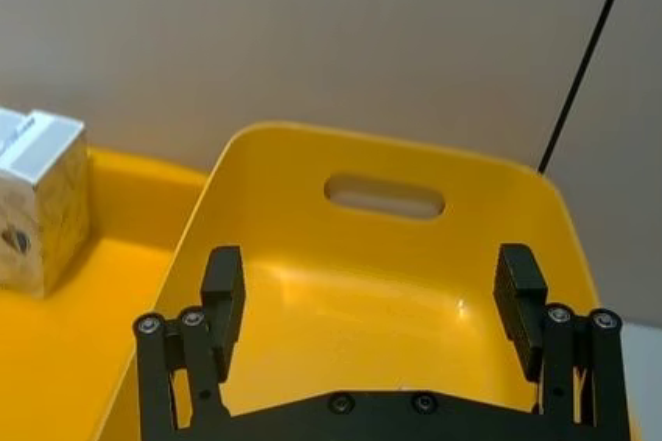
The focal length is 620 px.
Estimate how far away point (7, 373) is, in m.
0.349
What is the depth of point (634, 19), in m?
0.321
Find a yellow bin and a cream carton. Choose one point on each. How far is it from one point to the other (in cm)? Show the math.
Yellow bin: pixel (369, 299), depth ≈ 42.9 cm
Cream carton: pixel (35, 179), depth ≈ 33.3 cm
Difference across the image ≈ 20.9 cm
Depth difference = 42.9 - 33.3 = 9.6 cm
Distance = √(difference across the image² + depth difference²) = √(20.9² + 9.6²) = 23.0 cm
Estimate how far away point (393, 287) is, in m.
0.436
